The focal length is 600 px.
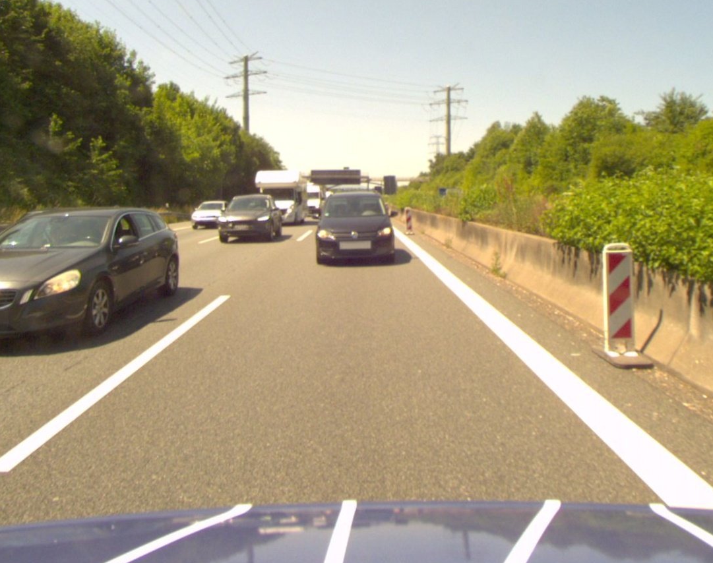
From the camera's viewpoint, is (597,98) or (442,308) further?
(597,98)

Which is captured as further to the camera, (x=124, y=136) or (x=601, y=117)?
(x=601, y=117)

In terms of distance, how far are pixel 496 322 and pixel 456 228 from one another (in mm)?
8915

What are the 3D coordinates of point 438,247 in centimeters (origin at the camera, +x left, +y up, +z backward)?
(-244, 107, -1800)

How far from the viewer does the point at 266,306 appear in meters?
9.23

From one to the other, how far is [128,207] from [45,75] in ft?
34.5

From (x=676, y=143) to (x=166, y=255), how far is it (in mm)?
53638

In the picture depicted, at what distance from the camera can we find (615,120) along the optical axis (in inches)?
2623

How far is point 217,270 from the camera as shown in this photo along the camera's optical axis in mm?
13812

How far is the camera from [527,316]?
8.10 m

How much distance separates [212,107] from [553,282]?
220 feet

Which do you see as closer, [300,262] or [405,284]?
[405,284]

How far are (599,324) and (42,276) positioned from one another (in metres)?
5.96

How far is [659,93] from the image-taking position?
6116 cm

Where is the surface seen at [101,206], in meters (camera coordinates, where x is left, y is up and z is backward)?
(16.73, 5.05, -38.87)

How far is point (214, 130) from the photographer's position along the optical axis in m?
62.1

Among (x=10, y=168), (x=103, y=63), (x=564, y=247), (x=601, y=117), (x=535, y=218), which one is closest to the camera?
(x=564, y=247)

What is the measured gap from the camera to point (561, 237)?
782cm

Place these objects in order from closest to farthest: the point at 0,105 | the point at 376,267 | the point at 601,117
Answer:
the point at 376,267, the point at 0,105, the point at 601,117

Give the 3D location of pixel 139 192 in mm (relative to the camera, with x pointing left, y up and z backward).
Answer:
(16018, 6695, -43531)

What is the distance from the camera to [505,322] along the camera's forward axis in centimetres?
781

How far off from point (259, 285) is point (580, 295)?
6.14 meters

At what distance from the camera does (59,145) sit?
36214 millimetres
